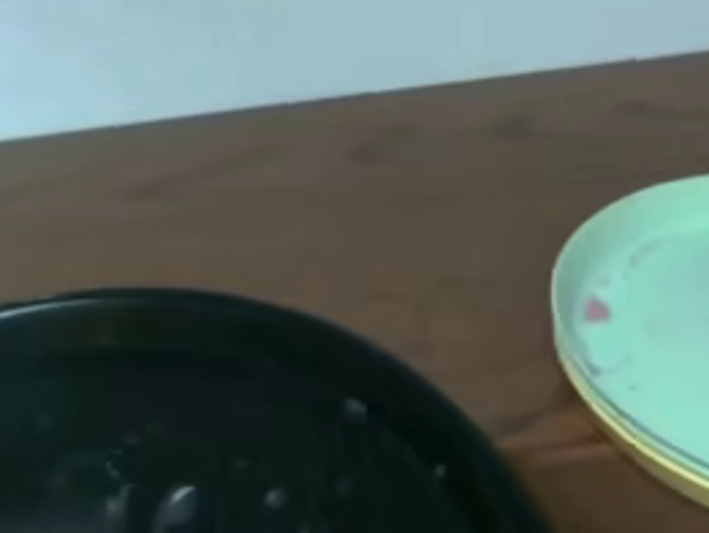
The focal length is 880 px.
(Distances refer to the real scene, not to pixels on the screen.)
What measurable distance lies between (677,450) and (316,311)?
0.172m

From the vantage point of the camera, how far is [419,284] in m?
0.421

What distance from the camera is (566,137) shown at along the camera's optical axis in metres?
0.532

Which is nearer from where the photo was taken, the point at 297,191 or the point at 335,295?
the point at 335,295

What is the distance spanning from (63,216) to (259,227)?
127 millimetres

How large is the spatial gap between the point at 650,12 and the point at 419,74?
0.157 metres

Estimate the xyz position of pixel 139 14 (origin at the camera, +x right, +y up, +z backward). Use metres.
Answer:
(-0.143, 0.167, -0.571)

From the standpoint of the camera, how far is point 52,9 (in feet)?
1.855

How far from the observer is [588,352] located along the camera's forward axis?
13.51 inches

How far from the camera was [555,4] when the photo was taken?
1.936ft

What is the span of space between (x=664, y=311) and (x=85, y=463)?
235mm

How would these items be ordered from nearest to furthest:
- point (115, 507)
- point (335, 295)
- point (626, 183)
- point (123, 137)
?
1. point (115, 507)
2. point (335, 295)
3. point (626, 183)
4. point (123, 137)

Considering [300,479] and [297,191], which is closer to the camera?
[300,479]

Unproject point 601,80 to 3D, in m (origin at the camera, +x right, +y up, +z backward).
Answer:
(0.162, 0.123, -0.593)

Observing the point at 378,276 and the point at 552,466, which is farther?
the point at 378,276

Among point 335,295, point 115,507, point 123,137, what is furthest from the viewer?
point 123,137

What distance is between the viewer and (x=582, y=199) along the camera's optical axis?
470 millimetres

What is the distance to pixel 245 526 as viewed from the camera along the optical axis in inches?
11.99

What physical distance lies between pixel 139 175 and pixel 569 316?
304 mm

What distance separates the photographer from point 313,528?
301mm

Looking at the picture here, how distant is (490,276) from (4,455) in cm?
22.9

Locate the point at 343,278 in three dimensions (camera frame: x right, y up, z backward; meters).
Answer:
(-0.006, -0.006, -0.431)

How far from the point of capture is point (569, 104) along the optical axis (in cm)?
56.7
